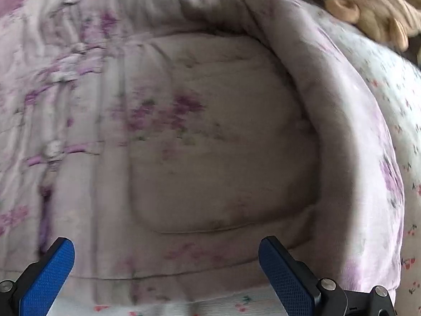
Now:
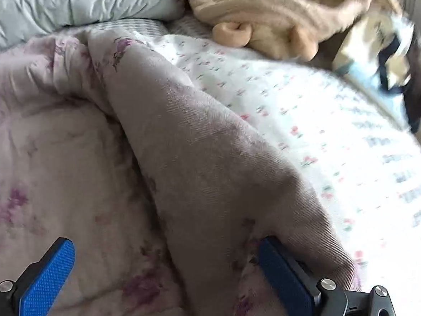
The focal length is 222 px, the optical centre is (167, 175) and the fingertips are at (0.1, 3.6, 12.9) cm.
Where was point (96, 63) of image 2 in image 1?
[249, 2]
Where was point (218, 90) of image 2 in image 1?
[349, 55]
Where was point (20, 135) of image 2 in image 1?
[169, 49]
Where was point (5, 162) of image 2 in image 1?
[155, 71]
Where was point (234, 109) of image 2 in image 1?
[364, 74]
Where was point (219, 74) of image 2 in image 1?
[345, 42]
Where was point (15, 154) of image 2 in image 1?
[169, 65]
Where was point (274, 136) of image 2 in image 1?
[397, 103]
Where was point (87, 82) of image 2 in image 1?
[247, 13]
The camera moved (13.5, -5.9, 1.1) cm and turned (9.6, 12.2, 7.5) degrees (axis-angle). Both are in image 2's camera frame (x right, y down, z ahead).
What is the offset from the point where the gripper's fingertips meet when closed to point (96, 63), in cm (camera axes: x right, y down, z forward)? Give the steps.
Same point in image 1: (249, 2)
Lens distortion: too large to triangulate
Depth ≈ 26.6 cm
Right of the camera ≈ -9.8 cm
Down from the camera ≈ -15.2 cm
From the fingertips = (right, down, depth) - fingertips = (-9.8, -15.2, 26.6) - (0.1, 3.6, 12.9) = (-9.9, -18.8, 13.7) cm
Between the fingers? no
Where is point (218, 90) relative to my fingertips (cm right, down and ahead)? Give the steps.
Same point in image 1: (349, 55)
Lens distortion: too large to triangulate
Depth ≈ 27.9 cm
Right of the camera ≈ 6.8 cm
Down from the camera ≈ -11.4 cm
From the fingertips = (right, down, depth) - fingertips = (6.8, -11.4, 27.9) - (0.1, 3.6, 12.9) = (6.7, -15.0, 15.0) cm
Between the fingers? no
